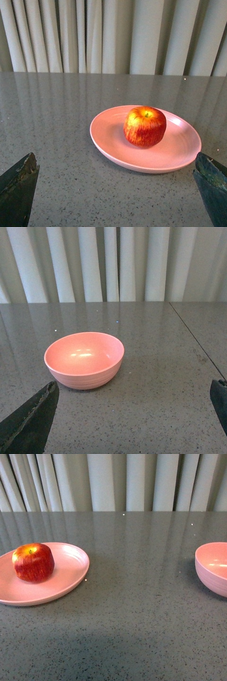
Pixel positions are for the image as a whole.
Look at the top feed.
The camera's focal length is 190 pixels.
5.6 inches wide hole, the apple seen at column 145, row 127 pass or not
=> Yes
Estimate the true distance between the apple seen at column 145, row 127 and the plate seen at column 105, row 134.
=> 3.6 inches
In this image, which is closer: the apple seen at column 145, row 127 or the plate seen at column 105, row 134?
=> The apple
